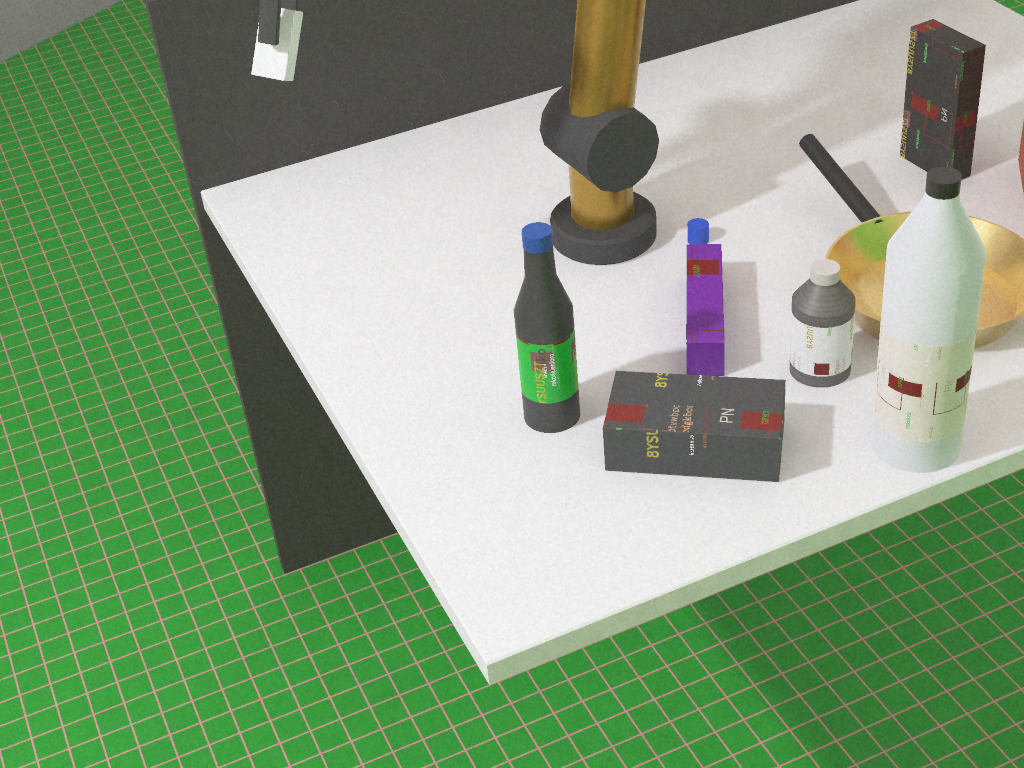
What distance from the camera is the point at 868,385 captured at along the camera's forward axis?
64.12 inches

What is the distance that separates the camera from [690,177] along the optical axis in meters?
1.992

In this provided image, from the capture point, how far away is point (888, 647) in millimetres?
2279

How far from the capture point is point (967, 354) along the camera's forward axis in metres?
1.441

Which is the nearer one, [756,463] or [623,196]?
[756,463]

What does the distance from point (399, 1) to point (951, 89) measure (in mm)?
719

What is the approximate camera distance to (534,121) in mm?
2144

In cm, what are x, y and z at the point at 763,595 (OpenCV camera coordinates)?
(38.9, 32.7, 238.1)

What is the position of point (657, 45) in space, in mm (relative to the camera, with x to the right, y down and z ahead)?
(213, -495, 2251)

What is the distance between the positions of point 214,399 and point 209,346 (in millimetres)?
174

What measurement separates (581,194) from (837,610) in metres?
0.874

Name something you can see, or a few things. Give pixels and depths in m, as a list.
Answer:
- cylinder (698,231): 1.850 m
- box (281,53): 1.527 m

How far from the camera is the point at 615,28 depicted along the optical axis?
1.698m

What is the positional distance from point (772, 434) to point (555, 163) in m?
0.682

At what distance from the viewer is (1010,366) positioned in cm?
163.5

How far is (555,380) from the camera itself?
61.69 inches

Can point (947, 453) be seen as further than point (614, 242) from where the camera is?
No

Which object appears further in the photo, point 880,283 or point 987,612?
point 987,612
